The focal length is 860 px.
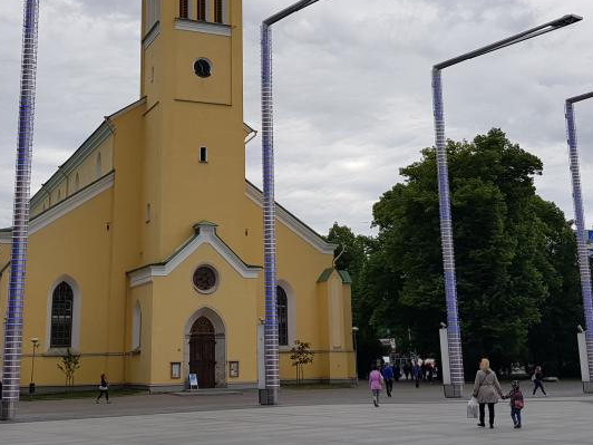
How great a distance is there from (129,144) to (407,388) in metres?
19.6

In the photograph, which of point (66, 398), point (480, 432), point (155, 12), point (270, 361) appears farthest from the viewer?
point (155, 12)

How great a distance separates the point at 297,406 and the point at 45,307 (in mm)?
17925

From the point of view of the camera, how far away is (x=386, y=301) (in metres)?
51.6

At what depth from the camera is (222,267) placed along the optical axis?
4268 cm

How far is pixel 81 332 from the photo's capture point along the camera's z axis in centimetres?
4315

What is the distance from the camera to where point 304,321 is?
157 feet

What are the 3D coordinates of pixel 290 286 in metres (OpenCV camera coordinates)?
(-0.36, 3.46, 47.77)

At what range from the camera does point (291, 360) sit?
153ft

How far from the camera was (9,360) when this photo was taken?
26.0 metres

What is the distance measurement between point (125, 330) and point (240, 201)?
8.88m

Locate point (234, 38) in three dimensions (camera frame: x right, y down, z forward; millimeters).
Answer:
(-3390, -10089, 46157)

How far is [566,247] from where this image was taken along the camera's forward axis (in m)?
57.9

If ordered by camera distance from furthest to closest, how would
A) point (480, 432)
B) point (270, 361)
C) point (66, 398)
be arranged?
point (66, 398), point (270, 361), point (480, 432)

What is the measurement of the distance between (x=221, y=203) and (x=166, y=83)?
6.91 meters

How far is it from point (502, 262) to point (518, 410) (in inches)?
1099

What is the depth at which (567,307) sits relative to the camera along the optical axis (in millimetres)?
55765

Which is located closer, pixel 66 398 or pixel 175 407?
pixel 175 407

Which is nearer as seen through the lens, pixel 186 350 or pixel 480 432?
pixel 480 432

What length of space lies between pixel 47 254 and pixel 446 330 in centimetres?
2044

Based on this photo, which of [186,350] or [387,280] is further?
[387,280]

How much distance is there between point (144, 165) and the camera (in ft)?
151

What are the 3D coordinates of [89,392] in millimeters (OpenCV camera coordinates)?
(-10142, 8250, 42382)
